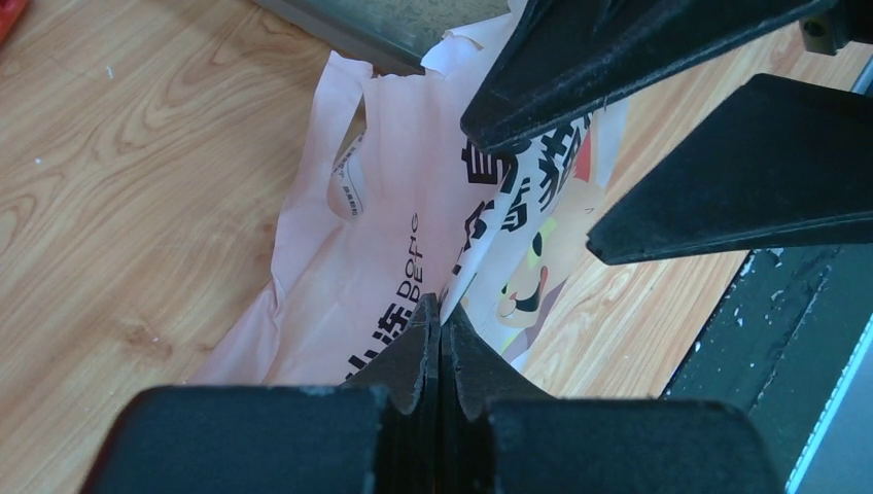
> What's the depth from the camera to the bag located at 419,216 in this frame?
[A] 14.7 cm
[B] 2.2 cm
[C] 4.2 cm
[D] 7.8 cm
A
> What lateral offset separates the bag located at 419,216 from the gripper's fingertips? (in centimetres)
left 0.7 cm
